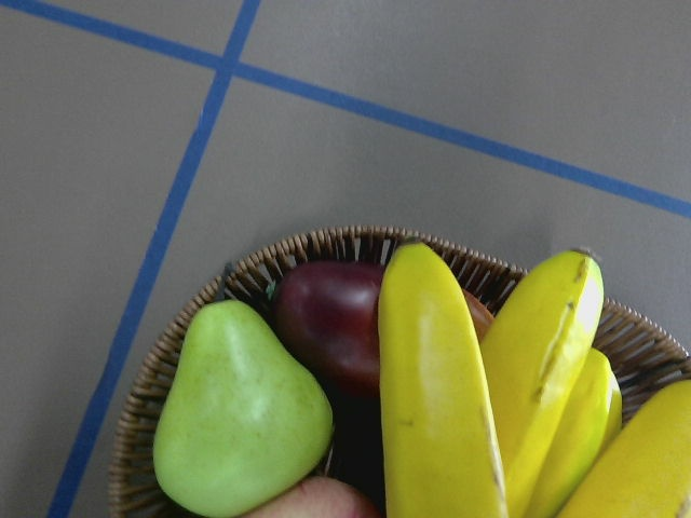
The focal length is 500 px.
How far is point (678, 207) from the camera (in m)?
0.319
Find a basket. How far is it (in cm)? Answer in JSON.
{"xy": [649, 360], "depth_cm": 25.9}
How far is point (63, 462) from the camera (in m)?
0.254
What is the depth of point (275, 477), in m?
0.197
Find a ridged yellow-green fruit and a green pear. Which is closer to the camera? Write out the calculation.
Ridged yellow-green fruit: pixel (443, 464), depth ≈ 15.8 cm
Green pear: pixel (245, 425), depth ≈ 19.5 cm
Compare the depths: 15.8 < 19.5
Closer: ridged yellow-green fruit
